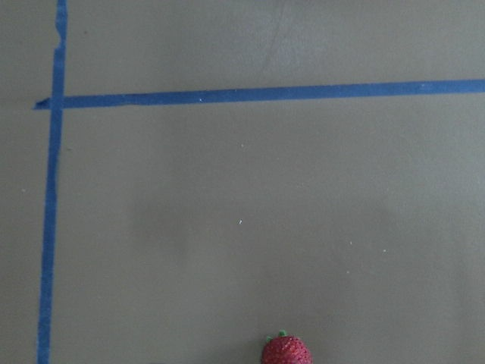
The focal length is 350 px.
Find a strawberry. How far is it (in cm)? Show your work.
Position in the image: (285, 349)
Opposite edges: (264, 347), (306, 347)
Size in pixels = 306 - 264 = 42 px
Real size ≈ 2.7 cm
Depth = focal length * real size / size in pixels = 350 * 2.7 / 42 = 22.5 cm
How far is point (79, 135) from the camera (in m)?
0.27
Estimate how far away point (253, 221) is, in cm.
25.3
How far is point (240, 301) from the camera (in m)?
0.25
